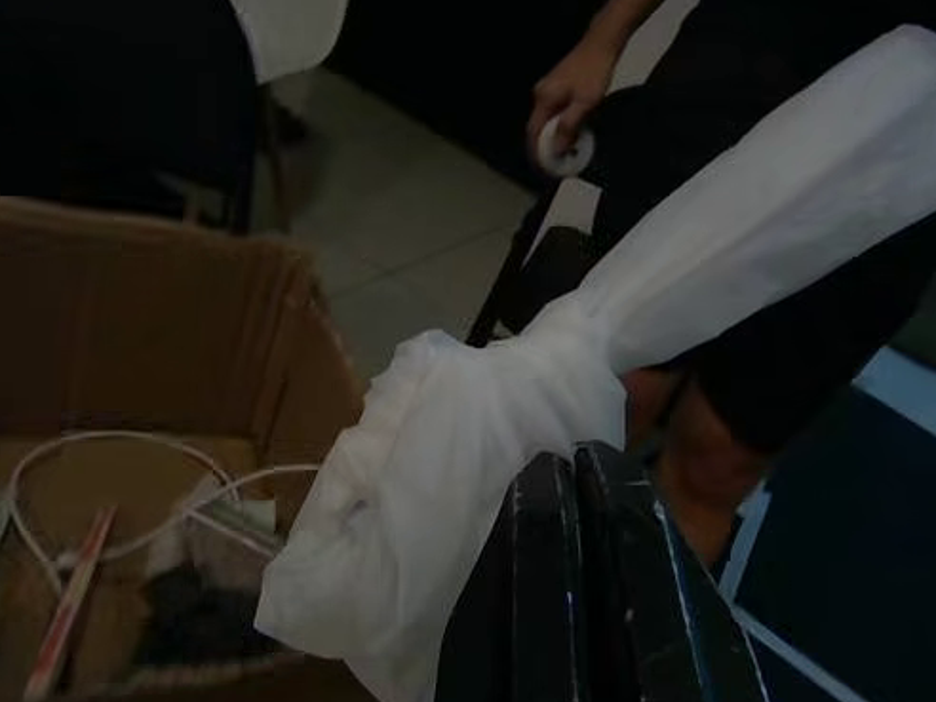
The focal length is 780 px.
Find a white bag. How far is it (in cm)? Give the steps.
Position in the image: (860, 156)
Endpoints: (294, 645), (929, 32)
Size in the image = sqrt((929 - 294)**2 + (645 - 32)**2) = 883 px
Real size ~ 14.2 cm
Depth = focal length * real size / size in the image = 780 * 14.2 / 883 = 12.5 cm
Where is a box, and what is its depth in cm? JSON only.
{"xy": [255, 366], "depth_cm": 49.7}
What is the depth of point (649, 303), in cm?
12.0
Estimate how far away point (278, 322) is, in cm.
47.9
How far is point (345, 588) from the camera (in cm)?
12.1
